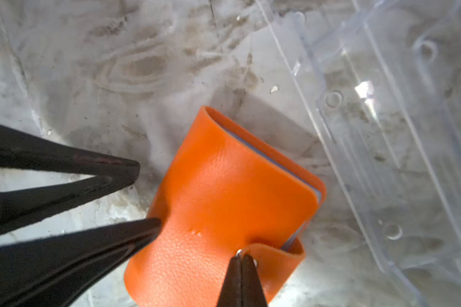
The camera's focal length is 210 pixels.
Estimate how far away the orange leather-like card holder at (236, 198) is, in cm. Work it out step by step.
Real size ≈ 7.7 cm
Edge pixels: (153, 199), (291, 273)
Apparent size = √((291 − 153)² + (273 − 199)²) = 157 px
Depth = focal length × real size / apparent size = 210 × 7.7 / 157 = 10.3 cm
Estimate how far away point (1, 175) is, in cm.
16.2
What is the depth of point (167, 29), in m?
0.110
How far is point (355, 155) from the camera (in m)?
0.095
